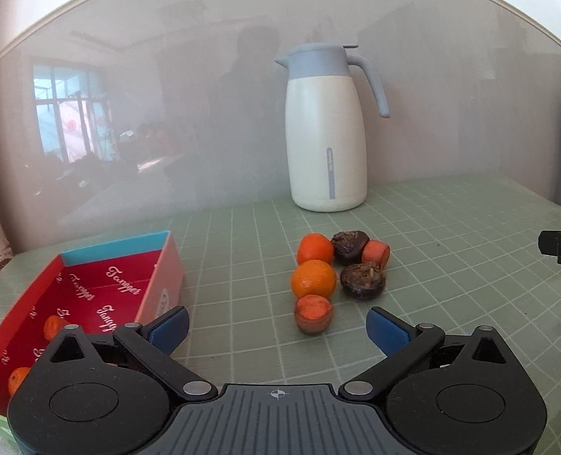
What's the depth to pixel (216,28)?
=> 39.7 cm
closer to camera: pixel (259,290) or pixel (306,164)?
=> pixel (259,290)
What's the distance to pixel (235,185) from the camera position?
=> 51.7 cm
